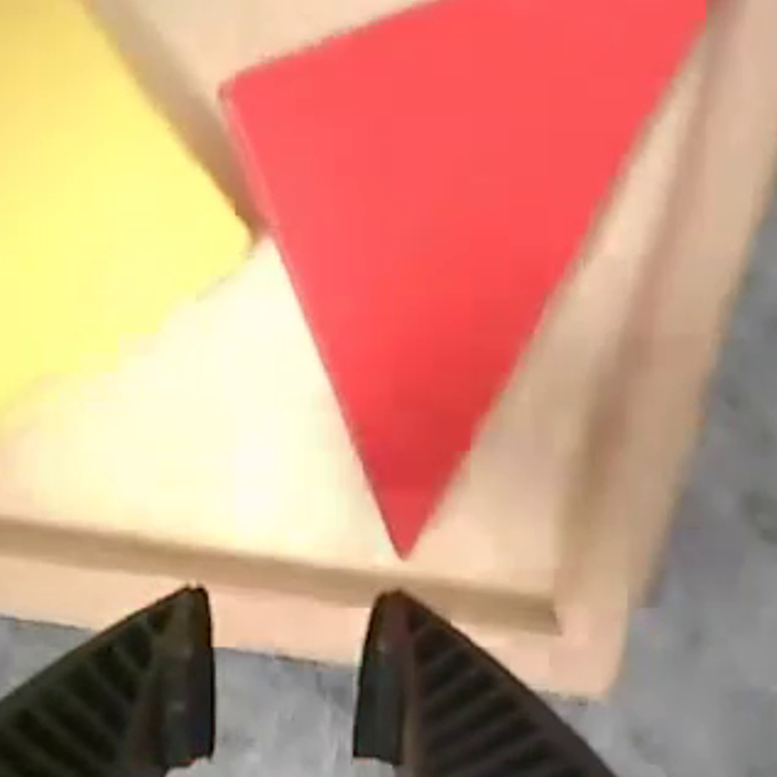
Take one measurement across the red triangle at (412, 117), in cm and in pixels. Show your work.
Physical size ~ 4.4 cm
Opposite edges: (295, 51), (594, 220)
Size in the image = sqrt((594 - 295)**2 + (220 - 51)**2) = 343 px
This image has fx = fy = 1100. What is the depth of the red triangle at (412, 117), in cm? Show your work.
Depth = focal length * physical size / size in the image = 1100 * 4.4 / 343 = 14.1 cm
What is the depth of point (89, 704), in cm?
10.5
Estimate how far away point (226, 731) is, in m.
0.175
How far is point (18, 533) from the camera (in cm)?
15.9
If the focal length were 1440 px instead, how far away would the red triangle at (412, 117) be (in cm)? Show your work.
Depth = focal length * physical size / size in the image = 1440 * 4.4 / 343 = 18.5 cm
